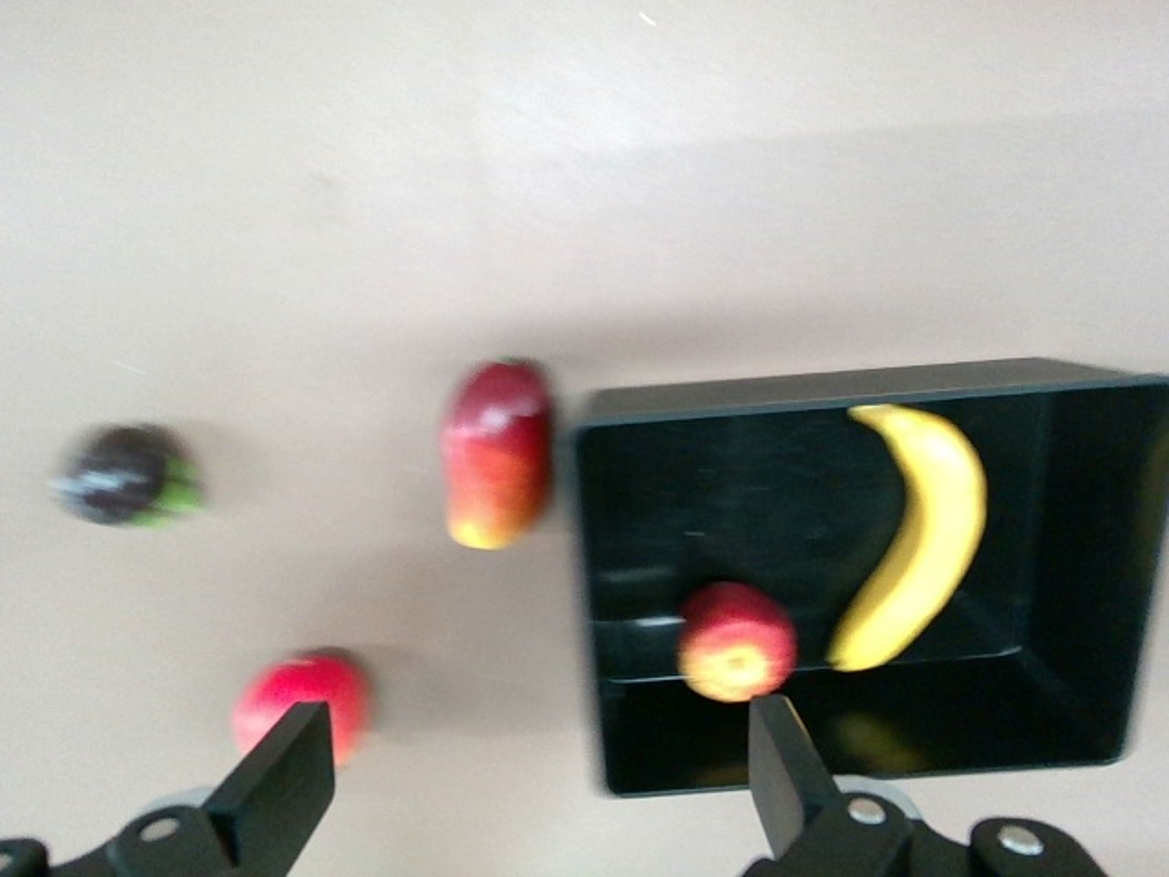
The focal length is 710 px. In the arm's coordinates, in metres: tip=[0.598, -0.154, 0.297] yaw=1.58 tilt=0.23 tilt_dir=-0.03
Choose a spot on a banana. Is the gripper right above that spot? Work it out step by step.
Banana: pixel (916, 580)
Where the gripper would land: (572, 437)
Offset right in the picture ≈ 0.217 m
Offset up in the picture ≈ -0.118 m
Picture right, in the arm's axes = (cos(yaw), sin(yaw)) = (cos(1.58), sin(1.58)) = (-0.009, 1.000)
Picture up, in the arm's axes = (-sin(yaw), cos(yaw)) = (-1.000, -0.009)
Move = offset right · picture right + offset up · picture up = 0.217 · (-0.009, 1.000) + (-0.118) · (-1.000, -0.009) = (0.116, 0.218) m
Target = tip + move = (0.598, -0.154) + (0.116, 0.218) = (0.714, 0.064) m
Distance to move = √(0.116² + 0.218²) = 0.247 m
Lined up (within 0.02 m)? 0.247 ≥ 0.02, so no
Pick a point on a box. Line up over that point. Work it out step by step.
Box: pixel (753, 483)
Where the gripper would land: (572, 437)
Offset right in the picture ≈ 0.115 m
Offset up in the picture ≈ -0.063 m
Picture right, in the arm's axes = (cos(yaw), sin(yaw)) = (cos(1.58), sin(1.58)) = (-0.009, 1.000)
Picture up, in the arm's axes = (-sin(yaw), cos(yaw)) = (-1.000, -0.009)
Move = offset right · picture right + offset up · picture up = 0.115 · (-0.009, 1.000) + (-0.063) · (-1.000, -0.009) = (0.062, 0.116) m
Target = tip + move = (0.598, -0.154) + (0.062, 0.116) = (0.660, -0.038) m
Distance to move = √(0.062² + 0.116²) = 0.132 m
Lined up already (within 0.02 m)? 0.132 ≥ 0.02, so no
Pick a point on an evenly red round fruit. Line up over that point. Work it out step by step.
Evenly red round fruit: pixel (305, 676)
Where the gripper would land: (572, 437)
Offset right in the picture ≈ -0.184 m
Offset up in the picture ≈ -0.180 m
Picture right, in the arm's axes = (cos(yaw), sin(yaw)) = (cos(1.58), sin(1.58)) = (-0.009, 1.000)
Picture up, in the arm's axes = (-sin(yaw), cos(yaw)) = (-1.000, -0.009)
Move = offset right · picture right + offset up · picture up = -0.184 · (-0.009, 1.000) + (-0.180) · (-1.000, -0.009) = (0.182, -0.182) m
Target = tip + move = (0.598, -0.154) + (0.182, -0.182) = (0.780, -0.336) m
Distance to move = √(0.182² + (-0.182)²) = 0.257 m
Lined up already (within 0.02 m)? 0.257 ≥ 0.02, so no
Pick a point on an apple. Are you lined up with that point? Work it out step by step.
Apple: pixel (737, 644)
Where the gripper would land: (572, 437)
Offset right in the picture ≈ 0.098 m
Offset up in the picture ≈ -0.148 m
Picture right, in the arm's axes = (cos(yaw), sin(yaw)) = (cos(1.58), sin(1.58)) = (-0.009, 1.000)
Picture up, in the arm's axes = (-sin(yaw), cos(yaw)) = (-1.000, -0.009)
Move = offset right · picture right + offset up · picture up = 0.098 · (-0.009, 1.000) + (-0.148) · (-1.000, -0.009) = (0.147, 0.099) m
Target = tip + move = (0.598, -0.154) + (0.147, 0.099) = (0.745, -0.055) m
Distance to move = √(0.147² + 0.099²) = 0.177 m
Lined up (within 0.02 m)? 0.177 ≥ 0.02, so no
